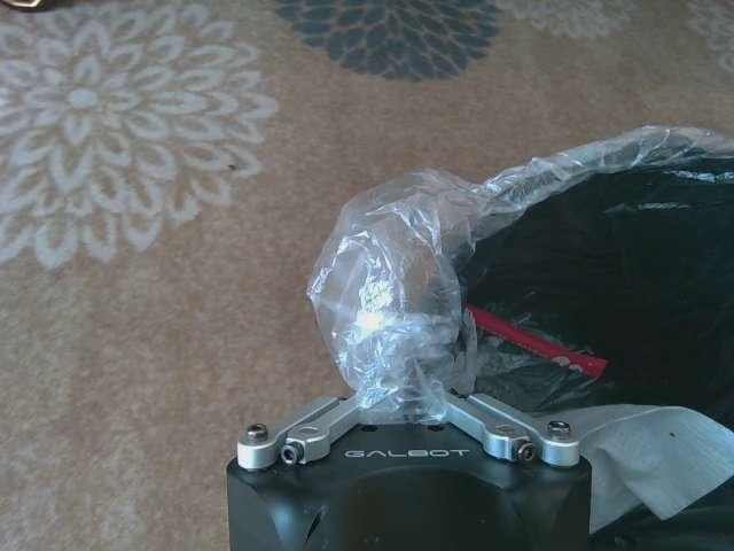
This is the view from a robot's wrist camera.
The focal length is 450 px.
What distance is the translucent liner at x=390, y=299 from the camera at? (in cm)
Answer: 14.3
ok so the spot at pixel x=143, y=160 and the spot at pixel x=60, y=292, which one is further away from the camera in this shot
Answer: spot at pixel x=143, y=160
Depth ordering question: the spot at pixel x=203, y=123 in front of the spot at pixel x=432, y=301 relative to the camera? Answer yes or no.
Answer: no
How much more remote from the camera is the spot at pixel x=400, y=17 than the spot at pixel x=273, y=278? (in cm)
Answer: 20.3
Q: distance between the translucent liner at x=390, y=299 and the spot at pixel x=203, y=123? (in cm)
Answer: 50.8
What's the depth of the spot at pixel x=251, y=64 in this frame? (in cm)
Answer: 60.9
